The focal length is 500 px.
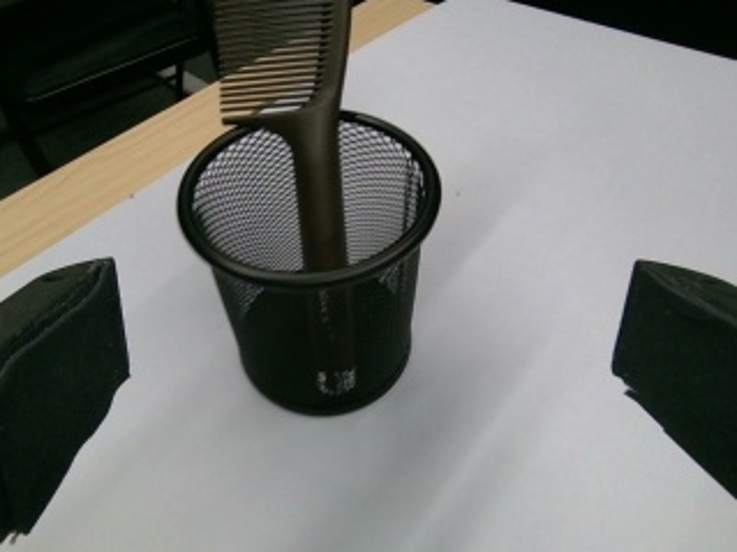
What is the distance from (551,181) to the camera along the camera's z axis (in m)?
0.322

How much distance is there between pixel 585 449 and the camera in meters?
0.213

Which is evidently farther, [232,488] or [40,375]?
[232,488]

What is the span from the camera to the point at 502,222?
299mm

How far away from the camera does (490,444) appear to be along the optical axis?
0.213 metres

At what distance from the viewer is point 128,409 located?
0.714 ft

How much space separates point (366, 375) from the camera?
0.203 metres

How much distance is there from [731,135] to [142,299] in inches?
15.47

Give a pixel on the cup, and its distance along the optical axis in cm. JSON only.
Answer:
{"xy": [315, 301], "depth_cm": 15.4}

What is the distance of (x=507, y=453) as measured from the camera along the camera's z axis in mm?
210

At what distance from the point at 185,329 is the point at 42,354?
187 mm

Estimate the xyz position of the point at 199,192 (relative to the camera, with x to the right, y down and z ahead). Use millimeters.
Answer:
(-60, -30, 175)

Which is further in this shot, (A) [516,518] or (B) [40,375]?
(A) [516,518]

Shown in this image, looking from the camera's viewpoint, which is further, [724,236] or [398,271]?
[724,236]

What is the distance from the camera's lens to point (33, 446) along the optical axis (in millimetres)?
64

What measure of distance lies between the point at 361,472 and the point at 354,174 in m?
0.124

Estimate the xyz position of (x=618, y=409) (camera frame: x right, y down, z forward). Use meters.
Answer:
(0.108, 0.058, 0.224)

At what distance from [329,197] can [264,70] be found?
0.049m
